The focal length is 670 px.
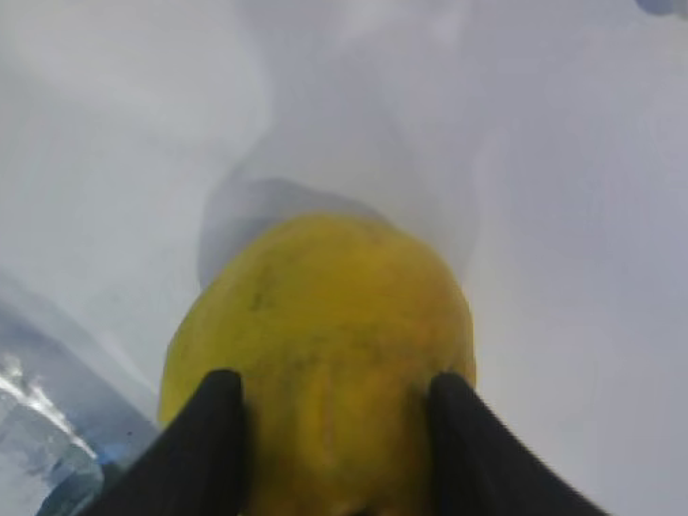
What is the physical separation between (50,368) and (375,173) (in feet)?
0.35

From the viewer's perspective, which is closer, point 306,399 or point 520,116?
point 306,399

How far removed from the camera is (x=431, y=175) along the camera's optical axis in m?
0.16

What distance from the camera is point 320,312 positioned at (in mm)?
124

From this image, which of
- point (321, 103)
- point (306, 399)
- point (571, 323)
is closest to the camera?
point (306, 399)

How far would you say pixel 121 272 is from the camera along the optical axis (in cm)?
17.6

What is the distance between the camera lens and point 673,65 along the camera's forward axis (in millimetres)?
152

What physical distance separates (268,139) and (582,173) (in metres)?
0.08

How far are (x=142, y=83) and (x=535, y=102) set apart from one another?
0.300ft

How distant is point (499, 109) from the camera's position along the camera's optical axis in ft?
0.51

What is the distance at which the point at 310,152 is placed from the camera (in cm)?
16.1

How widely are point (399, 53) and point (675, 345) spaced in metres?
0.11

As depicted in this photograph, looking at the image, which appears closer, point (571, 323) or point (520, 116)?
point (520, 116)

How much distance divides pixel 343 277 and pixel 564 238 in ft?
0.22

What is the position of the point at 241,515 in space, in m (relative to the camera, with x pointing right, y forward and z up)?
(-0.017, 0.111, -0.043)

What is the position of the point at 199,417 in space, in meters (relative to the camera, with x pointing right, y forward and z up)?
(-0.022, 0.100, -0.024)

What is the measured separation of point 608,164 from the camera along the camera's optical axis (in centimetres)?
16.2

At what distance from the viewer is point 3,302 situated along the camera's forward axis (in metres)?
0.18

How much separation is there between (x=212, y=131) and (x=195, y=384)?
0.06 metres

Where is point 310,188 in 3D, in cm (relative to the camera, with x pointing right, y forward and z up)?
(-0.8, 16.5, 1.7)

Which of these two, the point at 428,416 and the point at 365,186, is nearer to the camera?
the point at 428,416

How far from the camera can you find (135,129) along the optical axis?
6.29 inches

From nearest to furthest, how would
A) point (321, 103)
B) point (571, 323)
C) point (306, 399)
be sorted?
point (306, 399)
point (321, 103)
point (571, 323)
